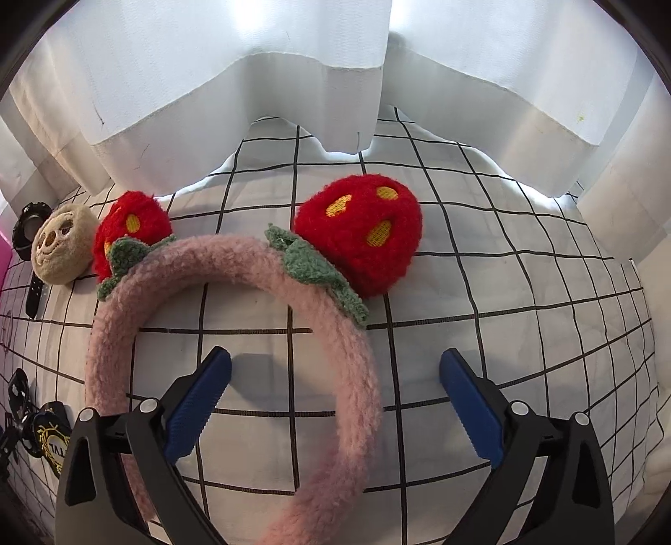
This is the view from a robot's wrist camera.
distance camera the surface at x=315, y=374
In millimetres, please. It's roughly 108 millimetres from the lens.
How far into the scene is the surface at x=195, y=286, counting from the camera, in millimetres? That's 126 millimetres.
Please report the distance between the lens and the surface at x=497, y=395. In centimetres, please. That's 6.9 centimetres.
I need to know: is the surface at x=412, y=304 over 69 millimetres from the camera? Yes.
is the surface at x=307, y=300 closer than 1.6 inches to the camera No.
